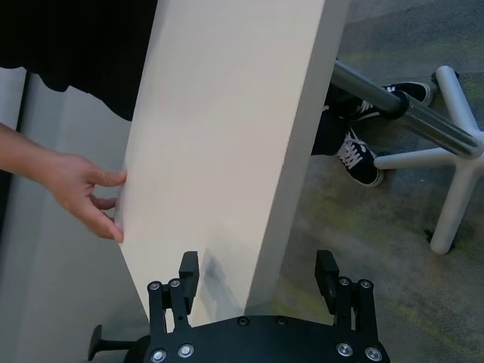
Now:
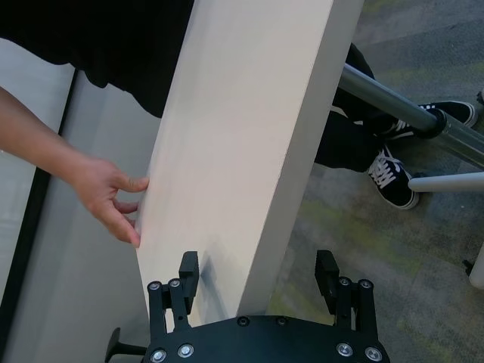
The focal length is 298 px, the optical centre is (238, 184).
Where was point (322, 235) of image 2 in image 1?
[296, 216]
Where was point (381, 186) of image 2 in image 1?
[349, 167]
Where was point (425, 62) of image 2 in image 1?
[384, 45]
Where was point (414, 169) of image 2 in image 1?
[378, 148]
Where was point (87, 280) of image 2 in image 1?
[61, 280]
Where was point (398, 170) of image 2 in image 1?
[364, 151]
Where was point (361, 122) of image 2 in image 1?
[327, 107]
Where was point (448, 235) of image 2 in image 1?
[411, 208]
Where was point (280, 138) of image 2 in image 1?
[276, 131]
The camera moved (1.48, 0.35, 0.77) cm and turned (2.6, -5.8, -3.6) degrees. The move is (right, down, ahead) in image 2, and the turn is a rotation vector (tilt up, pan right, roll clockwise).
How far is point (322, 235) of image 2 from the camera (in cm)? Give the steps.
Same point in image 1: (296, 216)
Lens distortion: small
Without the rotation = (296, 216) rotated by (-2.6, 5.8, 3.6) degrees = (326, 235)
Shift in x = 326 - 322 = 4 px, too small to triangulate
Depth by eye ≈ 117.0 cm
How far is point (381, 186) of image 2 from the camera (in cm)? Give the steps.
Same point in image 1: (349, 167)
Lens distortion: small
Without the rotation = (349, 167) rotated by (-2.6, 5.8, 3.6) degrees = (385, 188)
Shift in x = 385 - 381 = 4 px, too small to triangulate
Depth by eye ≈ 92.3 cm
